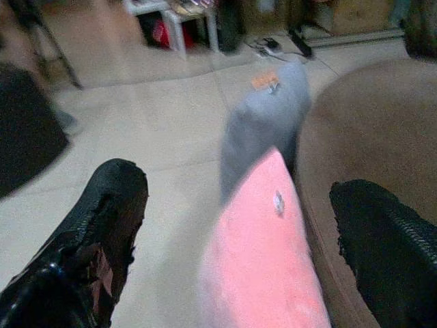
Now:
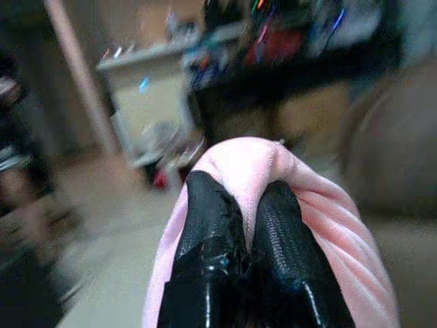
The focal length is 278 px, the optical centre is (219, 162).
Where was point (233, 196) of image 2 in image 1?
moved
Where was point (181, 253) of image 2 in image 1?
on the gripper
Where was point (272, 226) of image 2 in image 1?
on the gripper
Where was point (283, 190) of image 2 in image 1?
on the gripper
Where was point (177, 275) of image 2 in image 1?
on the gripper
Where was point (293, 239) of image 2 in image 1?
on the gripper
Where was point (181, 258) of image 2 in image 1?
on the gripper
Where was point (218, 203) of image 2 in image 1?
on the gripper
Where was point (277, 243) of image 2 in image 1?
on the gripper
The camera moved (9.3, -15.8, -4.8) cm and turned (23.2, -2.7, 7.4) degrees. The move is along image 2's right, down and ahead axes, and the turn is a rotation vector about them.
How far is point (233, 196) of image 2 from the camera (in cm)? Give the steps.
Same point in image 1: it moved, so can't triangulate
Depth by eye ≈ 7.2 cm
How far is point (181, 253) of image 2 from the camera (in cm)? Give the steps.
Same point in image 1: it moves with the camera, so can't triangulate
Depth by eye ≈ 6.2 cm
